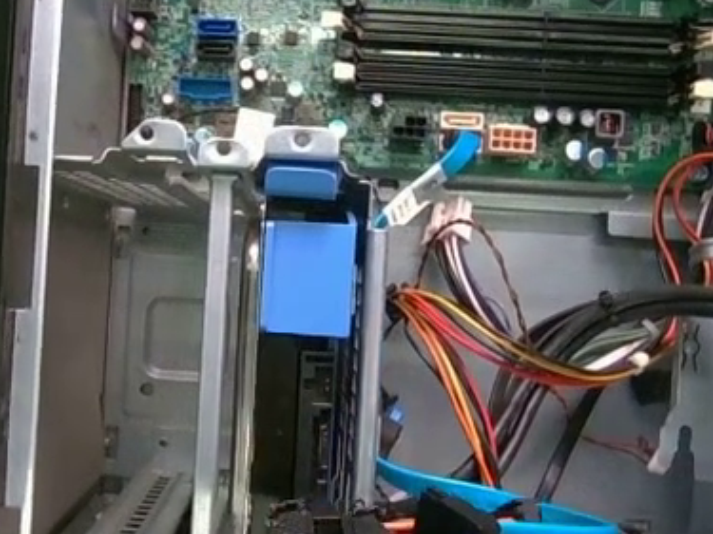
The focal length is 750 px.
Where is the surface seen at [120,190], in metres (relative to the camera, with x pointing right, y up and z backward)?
(-0.082, 0.027, -0.256)

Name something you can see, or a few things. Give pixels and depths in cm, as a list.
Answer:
- disk [305,278]: 17.4 cm
- metal drive cage [137,373]: 32.1 cm

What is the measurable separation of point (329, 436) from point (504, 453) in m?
0.110

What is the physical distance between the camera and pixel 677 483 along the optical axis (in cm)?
33.7

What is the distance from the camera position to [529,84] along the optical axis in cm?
31.4

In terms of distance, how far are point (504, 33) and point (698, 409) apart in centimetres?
16.1

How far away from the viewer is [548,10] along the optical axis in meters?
0.319

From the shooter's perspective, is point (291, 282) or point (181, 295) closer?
point (291, 282)

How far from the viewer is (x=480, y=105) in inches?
12.53

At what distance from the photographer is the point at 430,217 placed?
0.323 m

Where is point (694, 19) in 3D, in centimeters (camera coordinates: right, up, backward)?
(13.2, 9.7, -31.0)

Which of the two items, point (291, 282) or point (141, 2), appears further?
point (141, 2)

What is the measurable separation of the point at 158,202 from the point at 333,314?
0.144 meters

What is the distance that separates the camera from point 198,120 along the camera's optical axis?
309mm

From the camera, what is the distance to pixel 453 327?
0.876 ft

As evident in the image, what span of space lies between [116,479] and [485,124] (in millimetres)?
217

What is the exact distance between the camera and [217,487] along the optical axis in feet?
0.584

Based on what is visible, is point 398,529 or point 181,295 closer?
point 398,529
